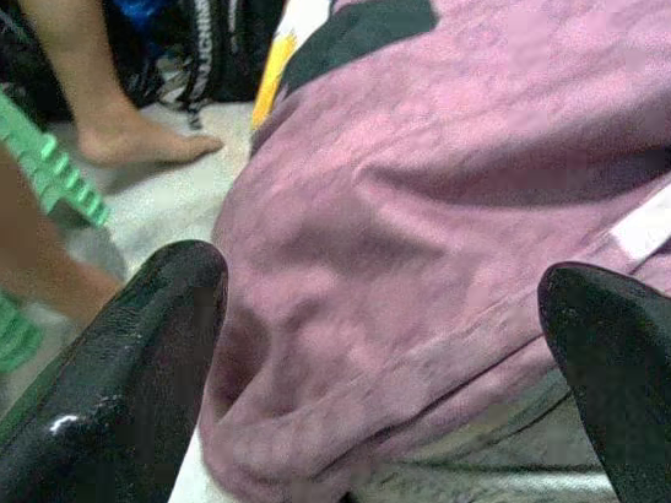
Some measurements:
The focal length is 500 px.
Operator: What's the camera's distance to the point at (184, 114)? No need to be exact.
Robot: 109 cm
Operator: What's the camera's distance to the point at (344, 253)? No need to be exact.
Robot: 17 cm
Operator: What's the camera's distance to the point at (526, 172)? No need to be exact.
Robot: 15 cm
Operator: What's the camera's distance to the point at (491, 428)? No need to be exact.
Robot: 17 cm
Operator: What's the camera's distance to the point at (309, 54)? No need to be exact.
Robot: 29 cm
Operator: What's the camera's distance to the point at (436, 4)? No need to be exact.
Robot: 27 cm
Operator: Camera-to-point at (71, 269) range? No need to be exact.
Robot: 54 cm
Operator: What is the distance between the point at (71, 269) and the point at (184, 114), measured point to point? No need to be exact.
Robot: 63 cm
